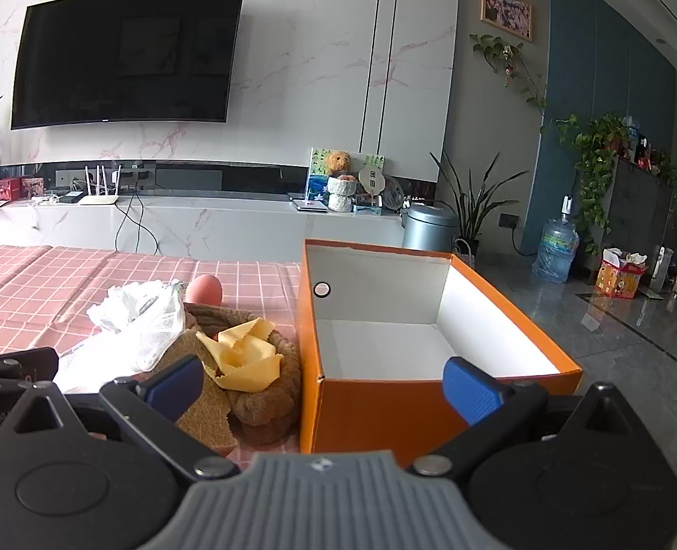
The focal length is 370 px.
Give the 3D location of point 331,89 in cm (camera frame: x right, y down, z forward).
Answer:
(-3.2, -93.1, 172.1)

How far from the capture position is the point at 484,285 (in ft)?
1.365

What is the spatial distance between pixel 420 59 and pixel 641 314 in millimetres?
2083

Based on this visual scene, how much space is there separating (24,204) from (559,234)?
3.080 m

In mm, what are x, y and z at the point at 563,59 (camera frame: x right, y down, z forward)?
(1550, -1449, 1884)

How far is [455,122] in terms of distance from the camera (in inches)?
76.19

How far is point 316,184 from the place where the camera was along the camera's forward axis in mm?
1867

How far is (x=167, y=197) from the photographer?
1.647 m

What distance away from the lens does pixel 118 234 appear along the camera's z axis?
1497mm

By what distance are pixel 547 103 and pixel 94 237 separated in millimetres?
2726

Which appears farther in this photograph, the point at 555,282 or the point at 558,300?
the point at 555,282

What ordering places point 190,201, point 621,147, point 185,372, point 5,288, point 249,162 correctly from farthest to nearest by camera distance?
point 621,147, point 249,162, point 190,201, point 5,288, point 185,372

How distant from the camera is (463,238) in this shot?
1.954 metres

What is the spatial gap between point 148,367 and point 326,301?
0.304m

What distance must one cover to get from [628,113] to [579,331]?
2055 millimetres

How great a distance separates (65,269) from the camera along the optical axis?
0.553 meters

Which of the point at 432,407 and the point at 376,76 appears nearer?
the point at 432,407

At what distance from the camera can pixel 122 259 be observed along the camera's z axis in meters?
0.636

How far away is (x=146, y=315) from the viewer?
10.92 inches

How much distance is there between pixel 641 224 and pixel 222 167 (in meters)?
2.984

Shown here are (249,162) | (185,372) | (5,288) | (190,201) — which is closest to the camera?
(185,372)

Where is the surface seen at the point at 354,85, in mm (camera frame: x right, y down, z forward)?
(90, -964, 1737)

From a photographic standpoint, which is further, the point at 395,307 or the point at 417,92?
the point at 417,92
